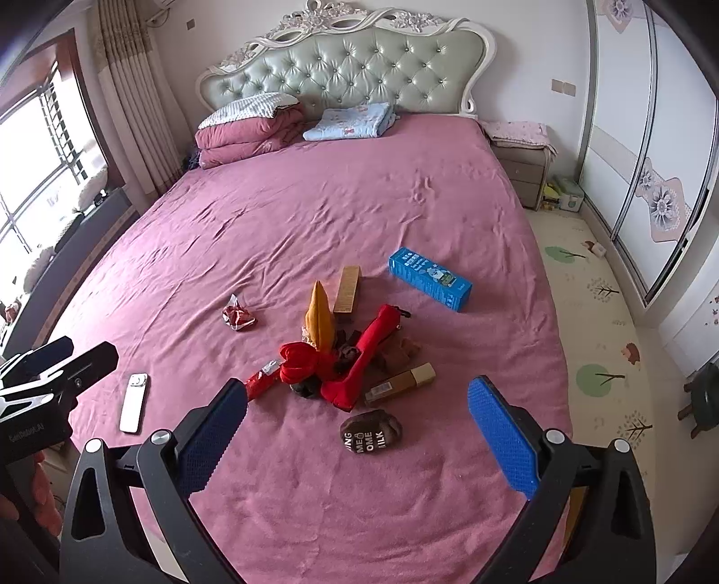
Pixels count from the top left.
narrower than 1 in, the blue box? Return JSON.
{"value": false}
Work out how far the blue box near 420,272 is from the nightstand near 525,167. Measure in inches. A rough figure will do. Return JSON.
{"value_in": 56}
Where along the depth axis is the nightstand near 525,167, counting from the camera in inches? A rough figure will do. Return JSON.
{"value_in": 52}
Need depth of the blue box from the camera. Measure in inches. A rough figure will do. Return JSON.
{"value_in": 21}
